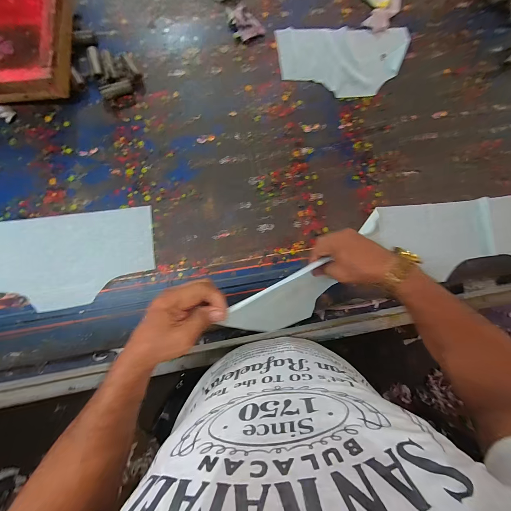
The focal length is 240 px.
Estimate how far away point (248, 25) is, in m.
0.511
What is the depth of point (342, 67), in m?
0.521
